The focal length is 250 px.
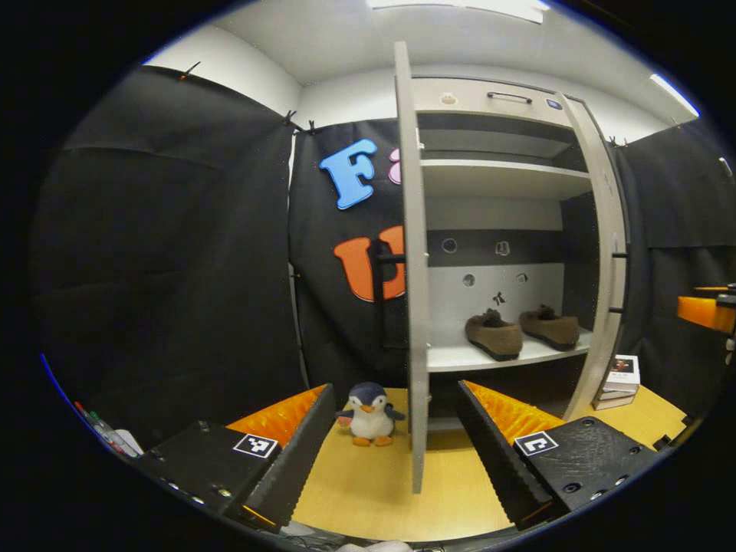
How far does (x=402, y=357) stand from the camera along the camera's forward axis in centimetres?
113.5

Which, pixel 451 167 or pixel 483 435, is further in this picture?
pixel 451 167

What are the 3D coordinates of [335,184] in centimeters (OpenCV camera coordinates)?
(-16.5, -49.5, 109.4)

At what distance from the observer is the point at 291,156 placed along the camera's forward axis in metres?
1.073

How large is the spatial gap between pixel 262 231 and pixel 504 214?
921 millimetres

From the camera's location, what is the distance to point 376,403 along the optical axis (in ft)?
2.178

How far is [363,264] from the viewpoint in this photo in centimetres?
111.0

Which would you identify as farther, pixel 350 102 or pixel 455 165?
pixel 350 102

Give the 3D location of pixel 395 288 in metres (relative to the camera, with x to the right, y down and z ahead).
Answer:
(0.121, 0.064, 1.086)

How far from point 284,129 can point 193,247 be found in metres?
0.770

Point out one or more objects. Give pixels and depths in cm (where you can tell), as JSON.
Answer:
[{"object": "shelf", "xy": [462, 359], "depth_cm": 50.1}, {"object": "cabinet", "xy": [503, 100]}, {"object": "pale wooden table", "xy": [372, 490]}, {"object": "toy penguin", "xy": [369, 414], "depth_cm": 66.9}]

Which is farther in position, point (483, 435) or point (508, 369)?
point (508, 369)

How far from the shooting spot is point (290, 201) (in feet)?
3.653

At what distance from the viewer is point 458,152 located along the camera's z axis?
64.8 centimetres

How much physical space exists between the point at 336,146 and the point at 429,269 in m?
0.874

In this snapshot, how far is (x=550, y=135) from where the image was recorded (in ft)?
1.355

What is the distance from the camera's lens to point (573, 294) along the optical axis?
579mm

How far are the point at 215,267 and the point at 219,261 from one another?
29 millimetres
